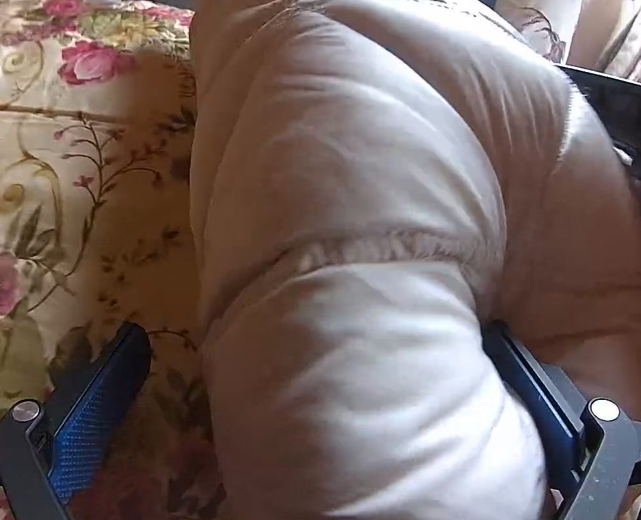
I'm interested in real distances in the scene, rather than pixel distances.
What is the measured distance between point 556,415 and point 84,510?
0.129 metres

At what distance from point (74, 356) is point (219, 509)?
7.0cm

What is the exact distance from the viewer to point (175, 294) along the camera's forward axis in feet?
0.488

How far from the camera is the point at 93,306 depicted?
13.2cm

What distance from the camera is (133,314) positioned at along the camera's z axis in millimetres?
137

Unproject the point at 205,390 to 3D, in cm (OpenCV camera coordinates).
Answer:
(-3.9, 4.5, 12.9)

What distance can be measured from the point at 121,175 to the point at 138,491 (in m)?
0.139

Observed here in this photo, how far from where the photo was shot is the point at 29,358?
110mm

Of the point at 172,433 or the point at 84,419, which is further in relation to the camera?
the point at 172,433

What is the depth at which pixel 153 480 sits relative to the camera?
10.3cm

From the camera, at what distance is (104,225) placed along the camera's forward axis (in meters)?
0.154

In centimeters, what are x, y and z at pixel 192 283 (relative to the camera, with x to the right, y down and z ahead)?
(-5.1, 1.0, 15.4)

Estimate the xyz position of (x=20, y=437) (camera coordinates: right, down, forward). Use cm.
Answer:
(-5.9, 3.8, 5.8)

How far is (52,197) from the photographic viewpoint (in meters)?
0.151

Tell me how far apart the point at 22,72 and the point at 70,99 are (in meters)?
0.057

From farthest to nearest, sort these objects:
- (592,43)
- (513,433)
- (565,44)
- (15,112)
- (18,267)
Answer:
(592,43), (565,44), (15,112), (18,267), (513,433)

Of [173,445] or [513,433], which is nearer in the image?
[513,433]

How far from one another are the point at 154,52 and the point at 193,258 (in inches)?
7.33

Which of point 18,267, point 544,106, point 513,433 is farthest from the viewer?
point 18,267

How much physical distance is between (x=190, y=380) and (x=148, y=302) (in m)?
0.035

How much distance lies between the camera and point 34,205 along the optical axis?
5.73 inches

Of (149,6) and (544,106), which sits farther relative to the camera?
(149,6)

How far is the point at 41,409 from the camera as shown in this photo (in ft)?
0.221
